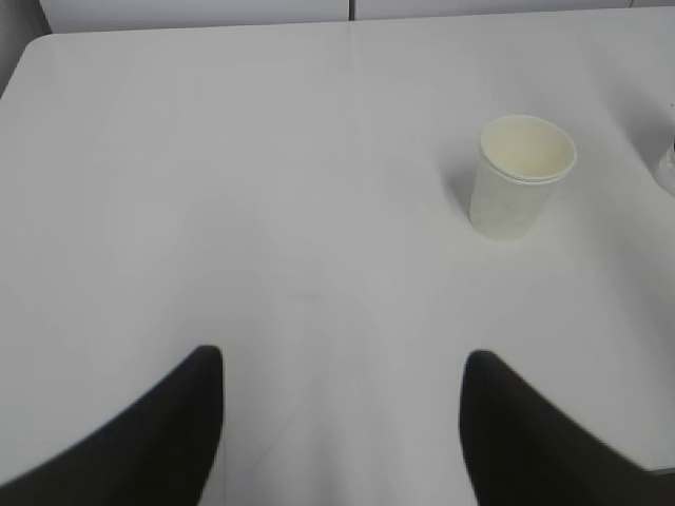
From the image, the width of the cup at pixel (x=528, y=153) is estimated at 6.2 centimetres.
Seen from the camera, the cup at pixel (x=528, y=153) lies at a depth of 42.1 centimetres.
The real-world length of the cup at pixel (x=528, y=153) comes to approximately 10.2 centimetres.
